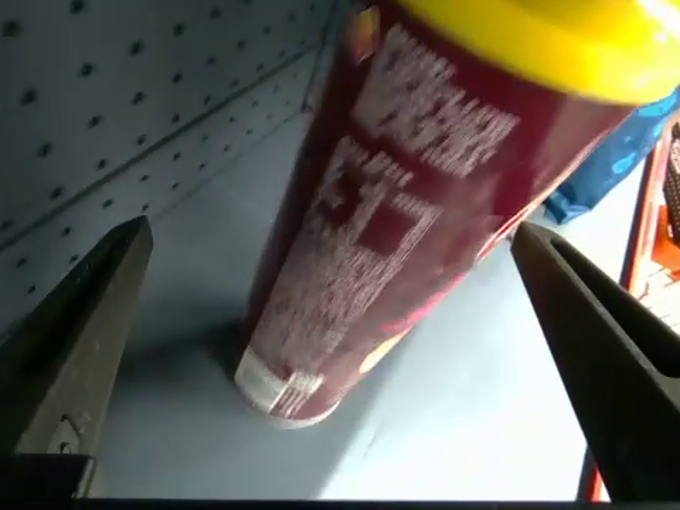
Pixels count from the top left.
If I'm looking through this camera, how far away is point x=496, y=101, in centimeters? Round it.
9
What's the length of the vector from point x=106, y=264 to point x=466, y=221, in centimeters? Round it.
8
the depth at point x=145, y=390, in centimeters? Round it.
22
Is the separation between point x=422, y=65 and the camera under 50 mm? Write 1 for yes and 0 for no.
0
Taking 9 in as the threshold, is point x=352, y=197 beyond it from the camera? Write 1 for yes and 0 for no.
0
